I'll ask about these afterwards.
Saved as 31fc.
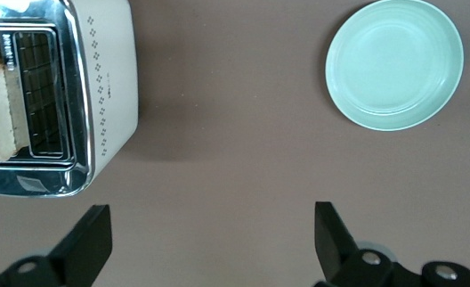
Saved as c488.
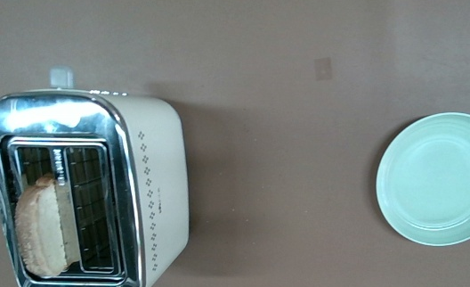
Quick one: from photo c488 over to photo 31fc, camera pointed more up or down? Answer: Down
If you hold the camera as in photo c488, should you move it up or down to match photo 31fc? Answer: Down
